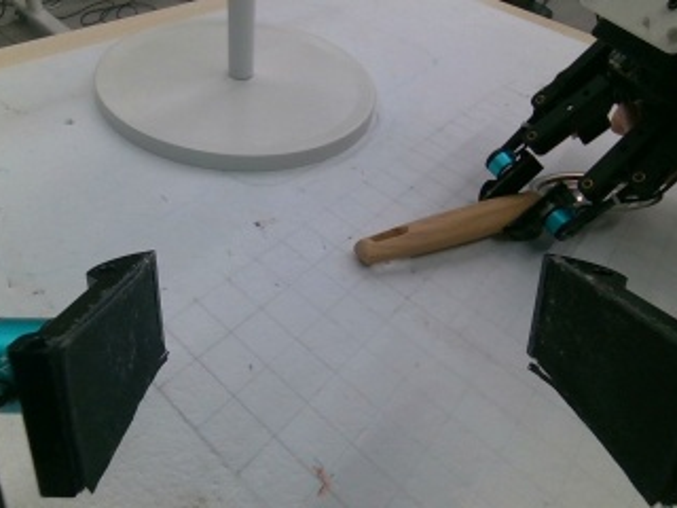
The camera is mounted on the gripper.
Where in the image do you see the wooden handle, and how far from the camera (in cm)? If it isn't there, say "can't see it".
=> (445, 227), 26 centimeters
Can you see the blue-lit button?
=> No.
